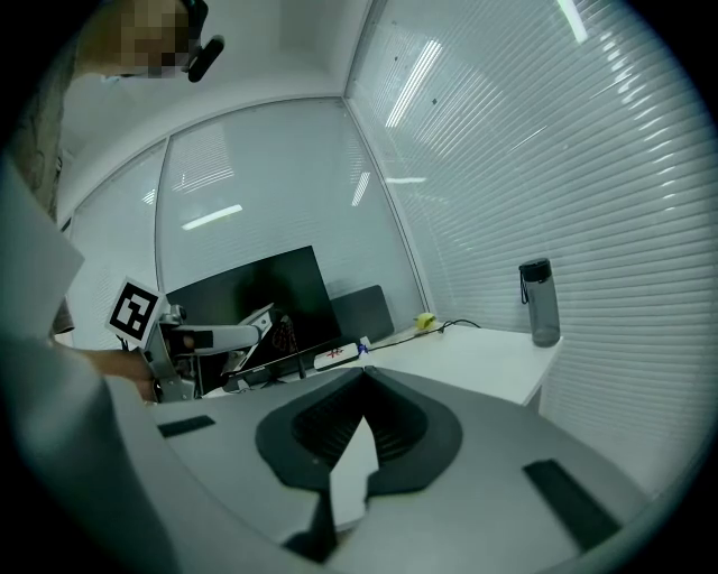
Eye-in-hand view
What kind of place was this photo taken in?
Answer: An office-like room with blinds
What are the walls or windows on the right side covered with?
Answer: White horizontal blinds
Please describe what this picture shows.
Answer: A fisheye view from a gripper shows a white desk with a dark screen and a grey bottle, with white blinds on the right and part of a person and a square black-and-white marker on the left.
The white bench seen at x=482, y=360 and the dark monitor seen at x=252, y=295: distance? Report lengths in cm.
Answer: My estimate is 70.8cm.
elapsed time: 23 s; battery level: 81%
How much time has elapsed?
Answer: The elapsed time is 23 seconds.
